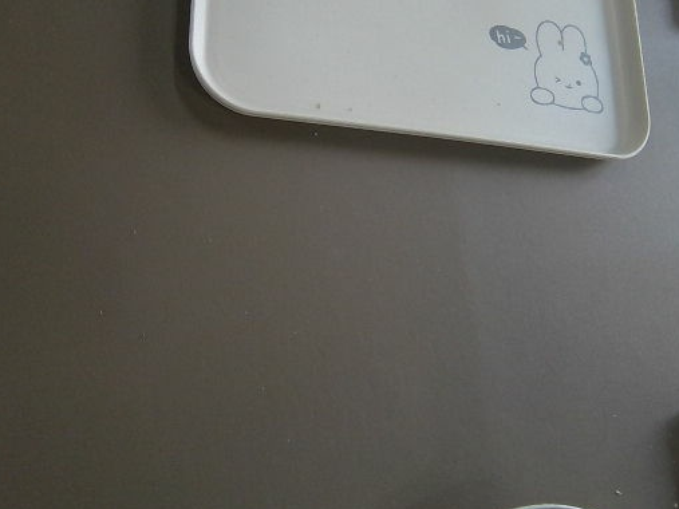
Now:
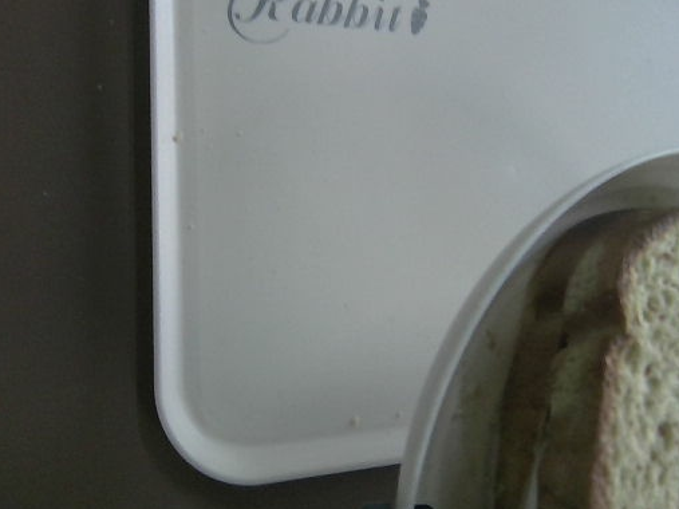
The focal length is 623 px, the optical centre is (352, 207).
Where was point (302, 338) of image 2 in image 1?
[286, 48]
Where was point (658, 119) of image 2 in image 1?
out of view
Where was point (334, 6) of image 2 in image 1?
out of view
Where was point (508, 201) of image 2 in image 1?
out of view
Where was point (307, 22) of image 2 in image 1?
out of view
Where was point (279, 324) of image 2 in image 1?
[272, 36]
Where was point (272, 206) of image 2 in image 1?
out of view
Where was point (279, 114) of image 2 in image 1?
out of view
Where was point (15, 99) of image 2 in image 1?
out of view
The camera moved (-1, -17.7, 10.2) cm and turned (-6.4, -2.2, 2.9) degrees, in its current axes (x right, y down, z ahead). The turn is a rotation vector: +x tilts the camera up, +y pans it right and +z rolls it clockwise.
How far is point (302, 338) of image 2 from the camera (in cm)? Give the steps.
In image 1: (286, 48)
Lens distortion: small
With the camera's turn undone = (286, 48) rotated by (6.4, 2.2, -2.9) degrees = (298, -25)
Parallax in y = -25 - 338 = -363 px
Pixels from centre = -25 - 207 = -232 px
Depth = (focal length · move down - pixels from centre · move ahead) / parallax = (623 · (-17.7) - (-232) · 10.2) / (-363) = (-11027.1 - (-2366.4)) / (-363) = -8660.7 / (-363) = 23.9 cm
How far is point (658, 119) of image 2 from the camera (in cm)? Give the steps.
In image 1: out of view, so can't triangulate
Depth by eye ≈ 31.2 cm
